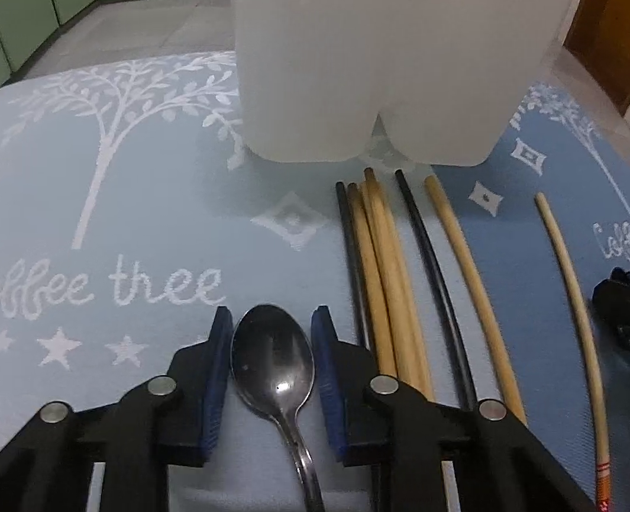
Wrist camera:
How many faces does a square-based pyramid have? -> A square-based pyramid has five faces.
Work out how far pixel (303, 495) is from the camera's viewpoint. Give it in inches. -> Roughly 3.9in.
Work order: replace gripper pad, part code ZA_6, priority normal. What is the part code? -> ZA_6
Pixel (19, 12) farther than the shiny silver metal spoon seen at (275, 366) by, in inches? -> Roughly 29.1in.
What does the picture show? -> A gripper's dark jaws are on either side of a metal spoon, with thin sticks and a white object nearby on a blue patterned cloth.
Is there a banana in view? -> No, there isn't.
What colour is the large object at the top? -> The large object at the top is white.
